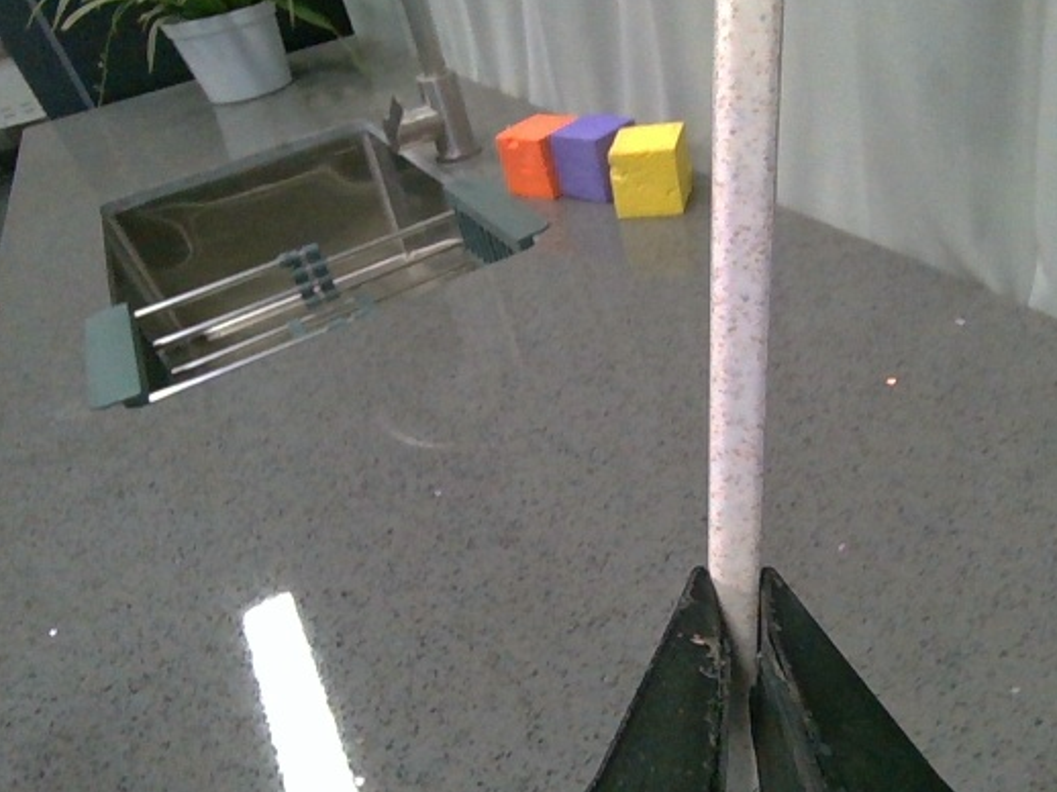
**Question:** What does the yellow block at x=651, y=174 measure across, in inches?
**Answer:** Something like 2.8 in.

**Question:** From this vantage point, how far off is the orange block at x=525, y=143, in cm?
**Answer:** Depth: 77.8 cm.

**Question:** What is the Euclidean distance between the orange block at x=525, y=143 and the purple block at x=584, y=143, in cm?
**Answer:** 6.9 cm

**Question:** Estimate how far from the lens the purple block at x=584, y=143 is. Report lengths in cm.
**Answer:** It's 74.4 cm away.

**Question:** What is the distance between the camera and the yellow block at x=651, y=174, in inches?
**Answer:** That's 27.9 in.

